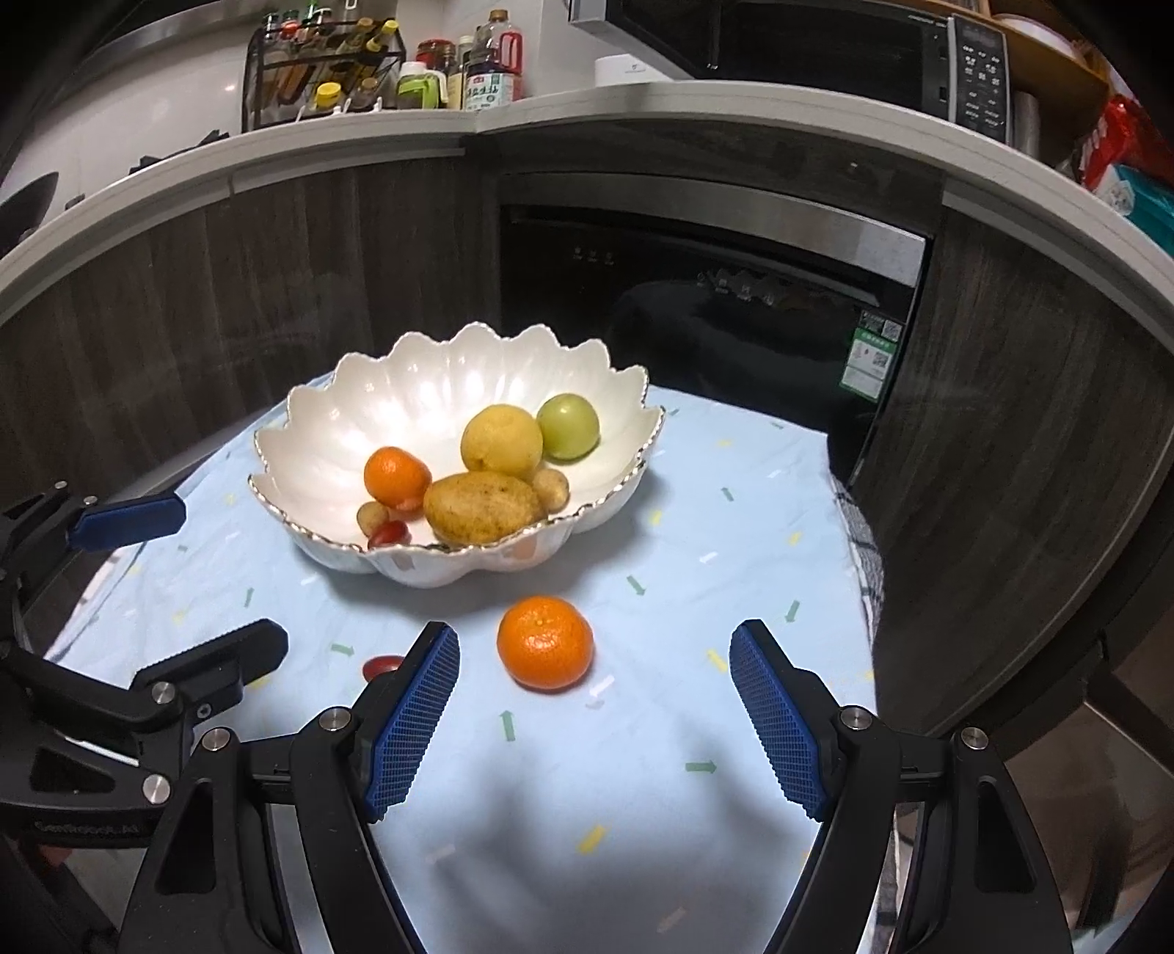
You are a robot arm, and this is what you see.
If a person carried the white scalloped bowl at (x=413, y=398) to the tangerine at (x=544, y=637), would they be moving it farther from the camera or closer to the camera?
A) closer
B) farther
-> A)
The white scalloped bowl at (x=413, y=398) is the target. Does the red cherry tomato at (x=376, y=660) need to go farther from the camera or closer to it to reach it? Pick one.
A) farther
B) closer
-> A)
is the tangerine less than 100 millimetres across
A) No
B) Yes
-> B)
